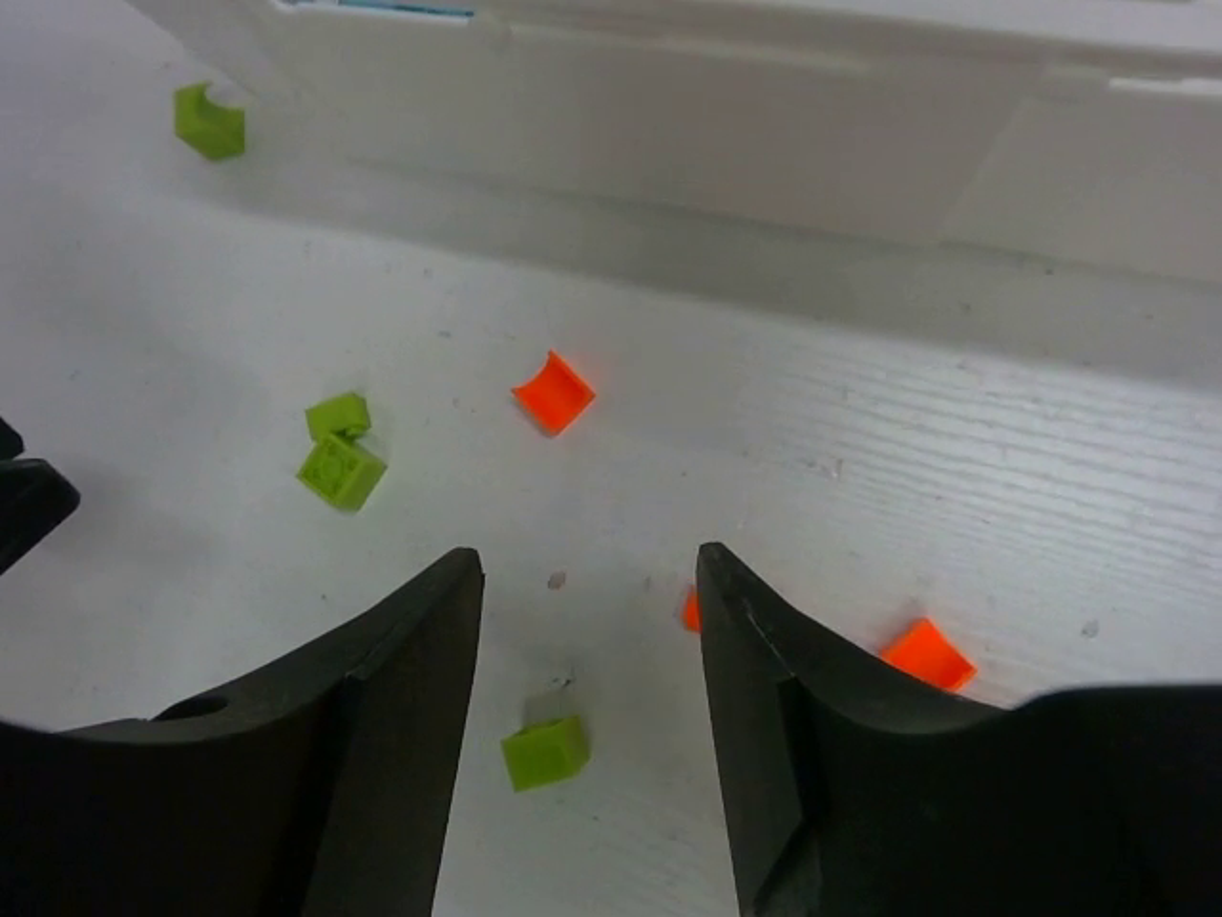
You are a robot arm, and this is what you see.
**Tell me the move, in the camera's own directions (left/right, up/down, forward/back), that brings the lime green brick at 548,753 to where the small orange lego at 558,392 is. Use centimeters.**
0.1 to the right, 9.0 up, 2.3 forward

**In the robot's view, is the small orange lego at 558,392 wider than 3 cm? Write 1 for yes and 0 for no.**
0

**In the robot's view, is the lime green brick at 548,753 wider than 3 cm? Write 1 for yes and 0 for no.**
0

